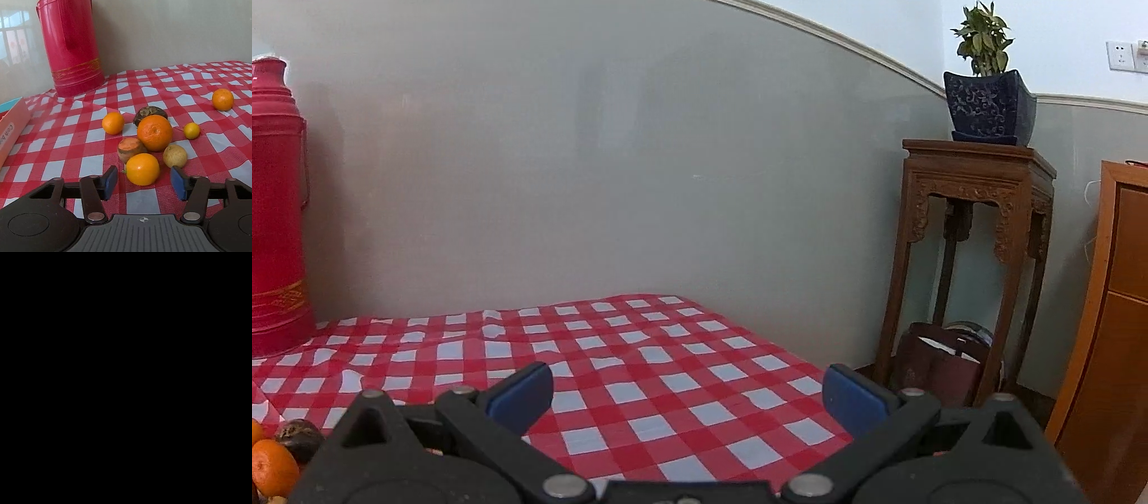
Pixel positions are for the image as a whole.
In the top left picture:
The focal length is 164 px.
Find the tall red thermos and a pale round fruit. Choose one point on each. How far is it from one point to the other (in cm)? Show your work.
Tall red thermos: at (71, 37), depth ≈ 30.2 cm
Pale round fruit: at (175, 155), depth ≈ 15.8 cm
Gap in the image plane ≈ 30.6 cm
Depth gap = 30.2 − 15.8 = 14.4 cm
Distance = √(gap in the image plane² + depth gap²) = √(30.6² + 14.4²) = 33.8 cm
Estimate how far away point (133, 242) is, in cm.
4.7
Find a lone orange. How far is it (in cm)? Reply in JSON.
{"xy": [222, 99], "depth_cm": 23.9}
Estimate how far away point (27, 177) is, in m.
0.175
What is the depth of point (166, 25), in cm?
45.2
